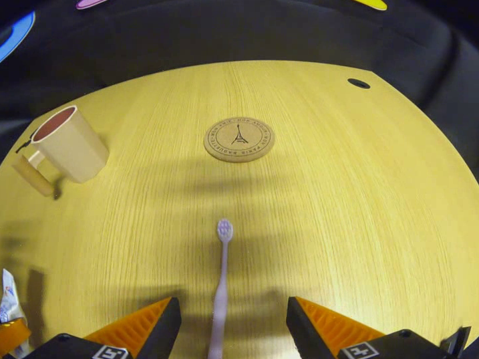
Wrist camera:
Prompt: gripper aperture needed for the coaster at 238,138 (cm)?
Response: 9.2 cm

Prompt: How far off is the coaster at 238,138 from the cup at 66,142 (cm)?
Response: 22.4 cm

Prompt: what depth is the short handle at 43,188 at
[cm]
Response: 23.0 cm

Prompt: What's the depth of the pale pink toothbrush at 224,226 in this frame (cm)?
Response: 21.0 cm

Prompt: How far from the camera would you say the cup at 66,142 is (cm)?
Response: 20.0 cm

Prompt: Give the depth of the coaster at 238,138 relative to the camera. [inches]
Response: 10.5 in

